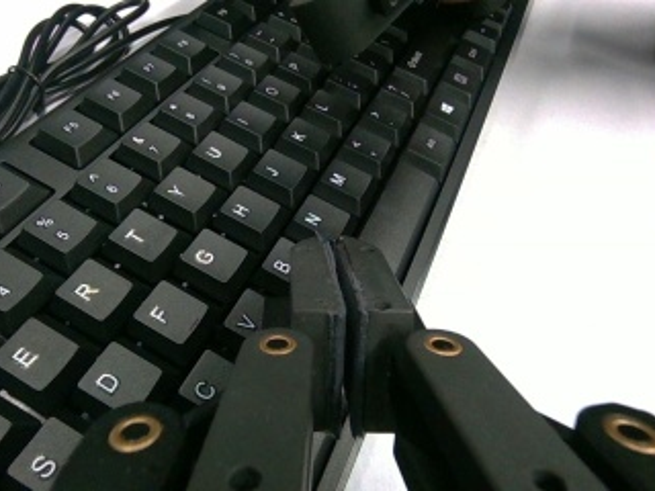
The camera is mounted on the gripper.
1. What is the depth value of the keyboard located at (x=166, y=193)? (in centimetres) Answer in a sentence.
From the viewpoint of this photo, the keyboard located at (x=166, y=193) is 12.4 centimetres away.
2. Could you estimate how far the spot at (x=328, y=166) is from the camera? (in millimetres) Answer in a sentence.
The spot at (x=328, y=166) appears at a camera distance of 152 millimetres.
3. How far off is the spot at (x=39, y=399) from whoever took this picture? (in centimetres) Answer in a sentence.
Measured from the camera, the spot at (x=39, y=399) is 9.0 centimetres away.
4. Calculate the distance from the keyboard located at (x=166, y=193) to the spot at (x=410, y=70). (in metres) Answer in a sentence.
The segment joining the keyboard located at (x=166, y=193) and the spot at (x=410, y=70) has a length of 0.118 metres.
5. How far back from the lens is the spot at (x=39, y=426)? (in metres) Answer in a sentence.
The camera is separated from the spot at (x=39, y=426) by 0.089 metres.
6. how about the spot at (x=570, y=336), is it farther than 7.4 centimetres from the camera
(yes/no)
yes
